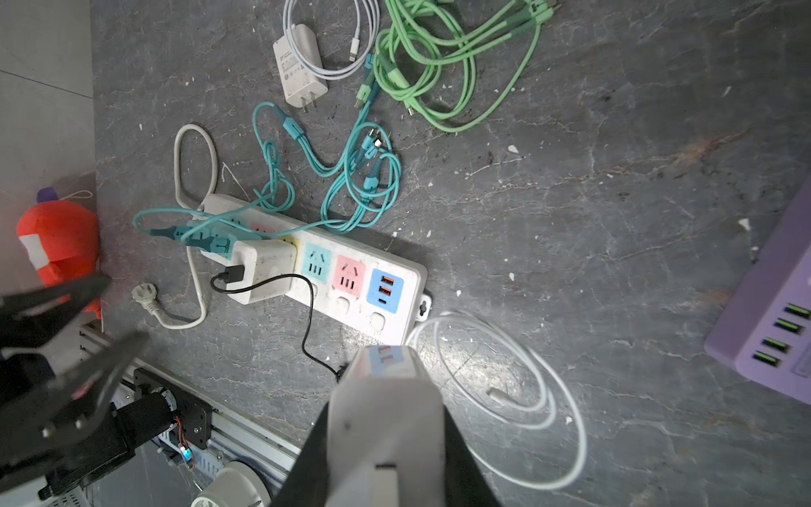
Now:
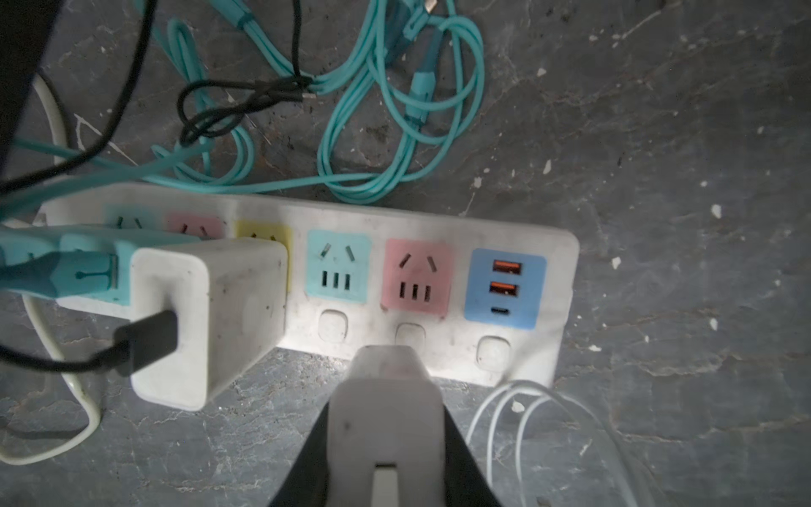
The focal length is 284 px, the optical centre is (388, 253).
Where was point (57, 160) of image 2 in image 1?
[212, 183]
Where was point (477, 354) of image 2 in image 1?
[369, 320]
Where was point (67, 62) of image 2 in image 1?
[224, 137]
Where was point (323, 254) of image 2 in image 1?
[311, 255]
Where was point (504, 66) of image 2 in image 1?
[413, 178]
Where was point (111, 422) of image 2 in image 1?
[209, 319]
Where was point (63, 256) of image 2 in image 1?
[213, 238]
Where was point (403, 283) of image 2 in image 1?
[343, 277]
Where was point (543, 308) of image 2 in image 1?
[400, 304]
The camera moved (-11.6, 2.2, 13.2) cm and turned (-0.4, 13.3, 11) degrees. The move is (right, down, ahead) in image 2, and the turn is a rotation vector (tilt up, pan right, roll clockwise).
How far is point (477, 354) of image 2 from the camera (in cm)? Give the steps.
Match in image 1: (369, 320)
Lens distortion: small
Corrected for the turn = (369, 320) rotated by (0.4, -13.3, -11) degrees = (315, 329)
Shift in x = 315 - 477 = -162 px
Pixels from centre = 315 - 388 = -73 px
Depth = (focal length * move right - pixels from centre * move ahead) / shift = (284 * (-11.6) - (-73) * 13.2) / (-162) = (-3294.4 - (-963.6)) / (-162) = -2330.8 / (-162) = 14.4 cm
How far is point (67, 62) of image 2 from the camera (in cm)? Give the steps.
Match in image 1: (224, 137)
Lens distortion: small, but non-square pixels can throw off triangulation
Depth by eye ≈ 18.8 cm
